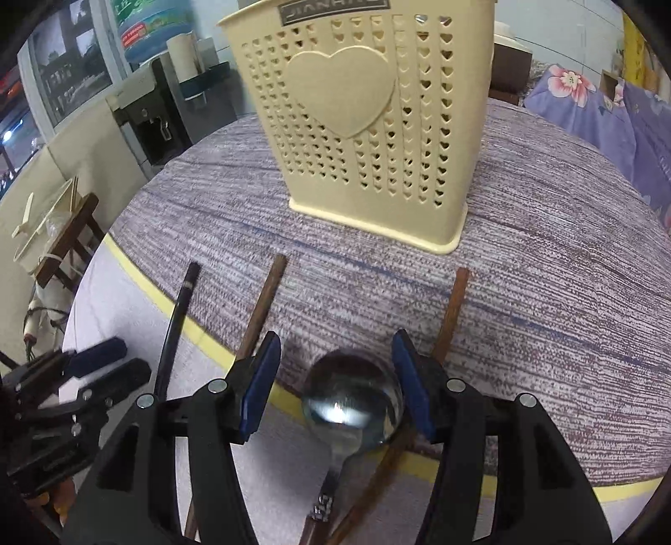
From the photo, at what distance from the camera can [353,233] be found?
0.177 meters

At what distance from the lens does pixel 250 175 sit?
25.2 centimetres

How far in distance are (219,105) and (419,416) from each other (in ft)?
3.417

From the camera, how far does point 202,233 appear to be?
205 millimetres

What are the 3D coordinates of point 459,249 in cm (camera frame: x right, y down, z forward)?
(8.1, -1.4, 15.5)

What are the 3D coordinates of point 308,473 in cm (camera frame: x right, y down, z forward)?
(-1.3, 9.5, 9.3)

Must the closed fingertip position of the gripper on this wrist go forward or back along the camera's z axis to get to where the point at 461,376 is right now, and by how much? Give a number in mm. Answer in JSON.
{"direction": "back", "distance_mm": 19}

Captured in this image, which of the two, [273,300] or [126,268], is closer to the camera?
[273,300]

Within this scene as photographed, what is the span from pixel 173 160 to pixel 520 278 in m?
0.474

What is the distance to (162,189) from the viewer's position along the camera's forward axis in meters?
0.284

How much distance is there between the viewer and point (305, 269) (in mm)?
164

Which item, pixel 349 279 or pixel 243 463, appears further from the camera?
pixel 349 279

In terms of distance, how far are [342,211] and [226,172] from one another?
179mm

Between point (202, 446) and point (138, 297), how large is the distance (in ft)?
0.619

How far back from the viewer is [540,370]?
0.325 ft

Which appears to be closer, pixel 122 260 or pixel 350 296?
pixel 350 296

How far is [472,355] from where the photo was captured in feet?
0.376

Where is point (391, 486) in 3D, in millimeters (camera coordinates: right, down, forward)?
(25, 97, 84)

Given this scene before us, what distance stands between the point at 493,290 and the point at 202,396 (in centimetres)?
15.5

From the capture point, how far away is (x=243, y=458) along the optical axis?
0.326ft

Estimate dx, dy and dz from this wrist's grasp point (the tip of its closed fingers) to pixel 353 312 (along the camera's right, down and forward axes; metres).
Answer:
(0.009, -0.013, 0.012)

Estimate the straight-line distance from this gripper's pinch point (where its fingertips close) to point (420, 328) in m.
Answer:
0.044

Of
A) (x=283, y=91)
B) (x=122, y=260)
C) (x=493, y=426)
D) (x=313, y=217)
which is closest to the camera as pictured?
(x=493, y=426)

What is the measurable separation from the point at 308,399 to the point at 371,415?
0.027 m

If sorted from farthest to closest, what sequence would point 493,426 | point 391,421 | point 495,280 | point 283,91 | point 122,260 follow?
point 122,260
point 495,280
point 283,91
point 391,421
point 493,426

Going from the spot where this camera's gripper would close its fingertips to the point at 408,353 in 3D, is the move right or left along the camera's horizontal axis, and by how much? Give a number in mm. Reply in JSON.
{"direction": "right", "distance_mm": 28}

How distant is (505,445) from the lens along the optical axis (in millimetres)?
52
